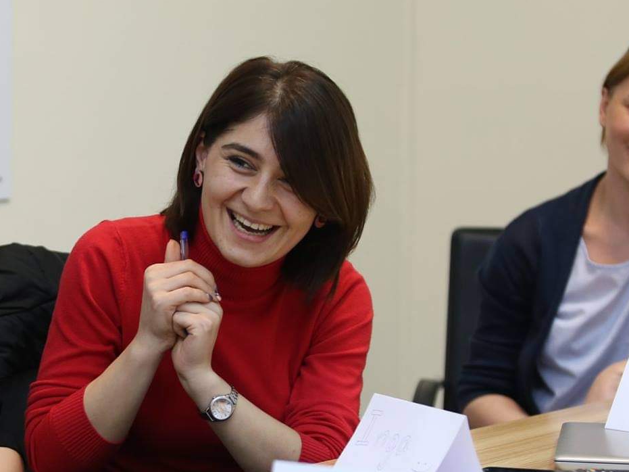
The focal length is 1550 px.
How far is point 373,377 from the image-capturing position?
4863 mm

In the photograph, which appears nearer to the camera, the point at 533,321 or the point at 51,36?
the point at 533,321

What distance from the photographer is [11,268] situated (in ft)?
8.52

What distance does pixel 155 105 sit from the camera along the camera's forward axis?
3.92 meters

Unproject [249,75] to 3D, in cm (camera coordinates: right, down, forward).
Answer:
(-10, -23, 228)

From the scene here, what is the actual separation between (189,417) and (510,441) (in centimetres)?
48

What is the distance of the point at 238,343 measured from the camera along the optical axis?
2.35m

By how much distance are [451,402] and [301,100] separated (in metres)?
1.22

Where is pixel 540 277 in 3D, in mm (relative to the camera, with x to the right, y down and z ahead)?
(428, 80, 3002)

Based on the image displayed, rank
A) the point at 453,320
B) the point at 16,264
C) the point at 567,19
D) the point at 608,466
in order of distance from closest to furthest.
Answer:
the point at 608,466 → the point at 16,264 → the point at 453,320 → the point at 567,19

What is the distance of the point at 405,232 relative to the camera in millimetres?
4984

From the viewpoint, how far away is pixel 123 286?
2.30m

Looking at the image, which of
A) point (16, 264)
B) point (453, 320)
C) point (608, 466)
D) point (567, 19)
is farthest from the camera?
point (567, 19)

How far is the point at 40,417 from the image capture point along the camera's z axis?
2.25 meters

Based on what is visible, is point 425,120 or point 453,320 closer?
point 453,320

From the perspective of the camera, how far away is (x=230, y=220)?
2289mm

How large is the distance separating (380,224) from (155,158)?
1.10 metres

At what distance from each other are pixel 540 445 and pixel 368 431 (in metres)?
0.48

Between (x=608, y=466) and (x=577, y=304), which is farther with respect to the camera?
(x=577, y=304)

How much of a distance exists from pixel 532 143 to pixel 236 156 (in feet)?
8.69

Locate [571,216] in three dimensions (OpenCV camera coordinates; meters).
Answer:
(0.49, -0.04, 3.05)

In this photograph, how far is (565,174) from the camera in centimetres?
475

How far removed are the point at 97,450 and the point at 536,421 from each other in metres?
0.74
